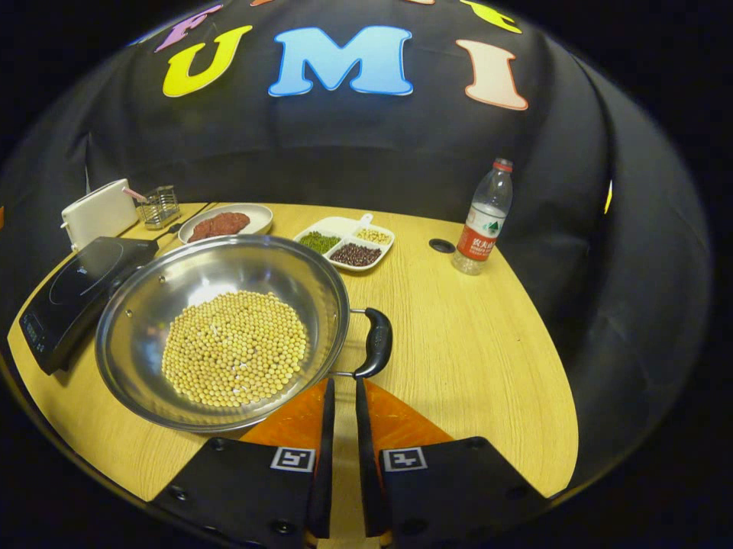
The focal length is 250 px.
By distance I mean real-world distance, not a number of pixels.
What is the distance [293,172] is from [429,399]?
2.034ft

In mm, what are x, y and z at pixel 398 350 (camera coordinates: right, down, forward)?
(38, 97, 265)

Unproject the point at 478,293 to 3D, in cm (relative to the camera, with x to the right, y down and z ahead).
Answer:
(18.2, 3.3, 36.8)

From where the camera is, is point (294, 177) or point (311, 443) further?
point (294, 177)

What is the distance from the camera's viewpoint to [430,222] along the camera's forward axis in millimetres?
599

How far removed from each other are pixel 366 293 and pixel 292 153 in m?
0.46

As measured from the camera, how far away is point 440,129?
47.3 cm

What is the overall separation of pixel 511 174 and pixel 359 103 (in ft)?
1.42

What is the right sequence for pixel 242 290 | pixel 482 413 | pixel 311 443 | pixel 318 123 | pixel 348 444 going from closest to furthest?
1. pixel 311 443
2. pixel 348 444
3. pixel 482 413
4. pixel 242 290
5. pixel 318 123

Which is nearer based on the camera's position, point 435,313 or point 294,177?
point 435,313

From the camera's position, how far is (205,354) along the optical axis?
8.13 inches

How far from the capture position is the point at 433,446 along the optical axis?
65 mm

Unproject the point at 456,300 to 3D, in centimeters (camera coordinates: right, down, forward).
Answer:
(13.6, 4.4, 34.9)

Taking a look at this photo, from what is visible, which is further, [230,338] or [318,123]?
[318,123]

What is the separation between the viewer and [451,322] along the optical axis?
30.8 centimetres

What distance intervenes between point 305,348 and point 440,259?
0.31 meters

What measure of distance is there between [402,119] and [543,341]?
582 millimetres

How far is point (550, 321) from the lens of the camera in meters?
0.59

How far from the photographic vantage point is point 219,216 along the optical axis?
441 millimetres

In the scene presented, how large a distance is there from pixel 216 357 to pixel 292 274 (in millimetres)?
144

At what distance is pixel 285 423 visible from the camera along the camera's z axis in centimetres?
8.4

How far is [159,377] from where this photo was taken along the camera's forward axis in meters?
0.16

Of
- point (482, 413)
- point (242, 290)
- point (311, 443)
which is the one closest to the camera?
point (311, 443)
